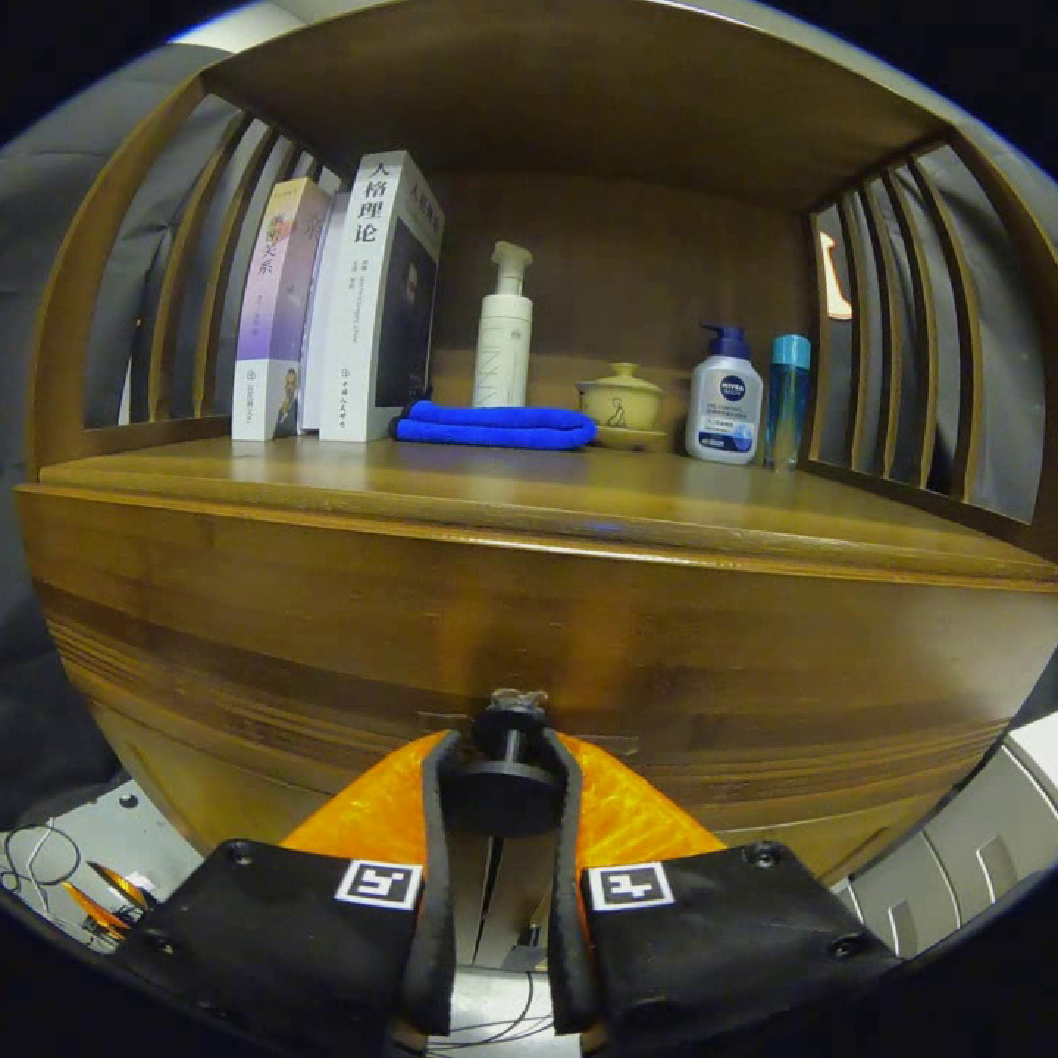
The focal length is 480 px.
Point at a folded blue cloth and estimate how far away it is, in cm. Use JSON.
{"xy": [492, 426], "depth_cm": 31.6}
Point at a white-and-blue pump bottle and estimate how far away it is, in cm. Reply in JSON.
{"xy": [726, 397], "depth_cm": 35.5}
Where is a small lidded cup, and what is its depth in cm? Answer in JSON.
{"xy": [620, 401], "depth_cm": 36.4}
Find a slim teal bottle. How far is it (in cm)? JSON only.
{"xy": [786, 397], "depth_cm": 35.0}
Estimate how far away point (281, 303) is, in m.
0.256
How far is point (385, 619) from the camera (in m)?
0.142
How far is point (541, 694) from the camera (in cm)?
14.1
